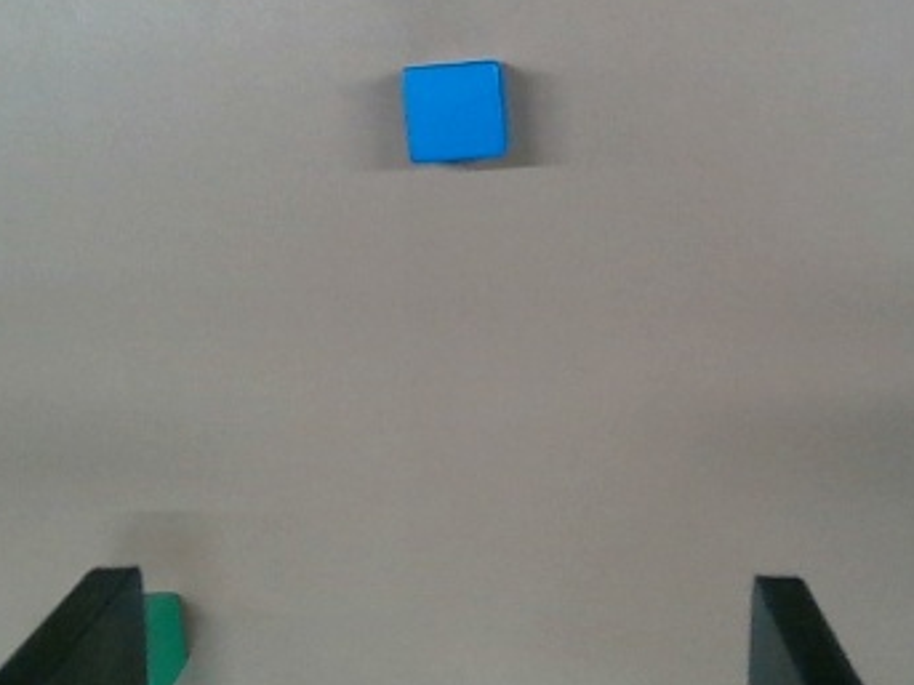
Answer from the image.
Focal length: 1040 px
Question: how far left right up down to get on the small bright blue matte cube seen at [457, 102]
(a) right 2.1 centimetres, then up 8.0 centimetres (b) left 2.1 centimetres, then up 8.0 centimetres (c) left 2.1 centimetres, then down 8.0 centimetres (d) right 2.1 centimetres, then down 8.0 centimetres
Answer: b

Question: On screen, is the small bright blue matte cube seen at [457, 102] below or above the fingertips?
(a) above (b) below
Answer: a

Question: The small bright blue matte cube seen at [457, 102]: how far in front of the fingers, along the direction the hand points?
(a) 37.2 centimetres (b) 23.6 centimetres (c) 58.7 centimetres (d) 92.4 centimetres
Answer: a

